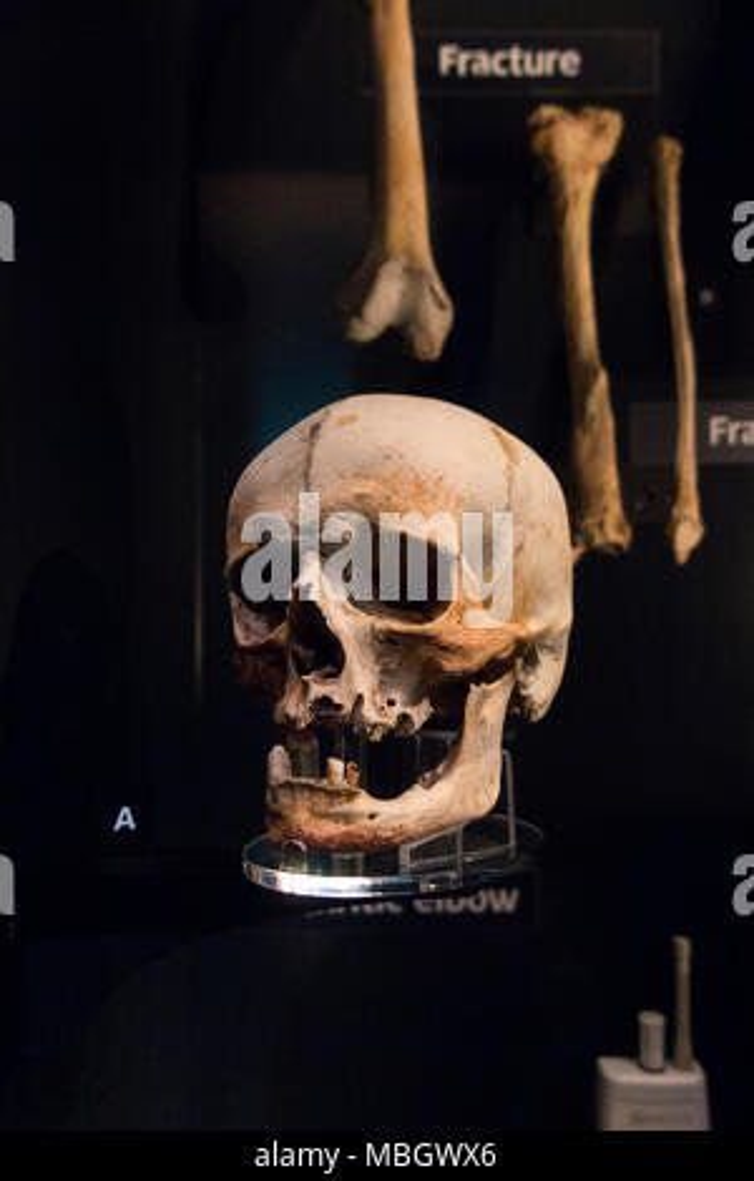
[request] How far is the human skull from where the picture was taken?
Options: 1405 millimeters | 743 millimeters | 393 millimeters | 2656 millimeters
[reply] 743 millimeters
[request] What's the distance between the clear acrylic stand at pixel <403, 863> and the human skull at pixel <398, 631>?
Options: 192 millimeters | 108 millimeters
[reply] 108 millimeters
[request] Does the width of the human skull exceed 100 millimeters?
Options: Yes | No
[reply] Yes
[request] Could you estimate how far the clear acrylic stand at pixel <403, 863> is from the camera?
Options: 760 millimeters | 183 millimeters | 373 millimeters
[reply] 760 millimeters
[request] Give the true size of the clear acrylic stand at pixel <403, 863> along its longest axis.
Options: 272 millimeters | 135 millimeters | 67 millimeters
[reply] 135 millimeters
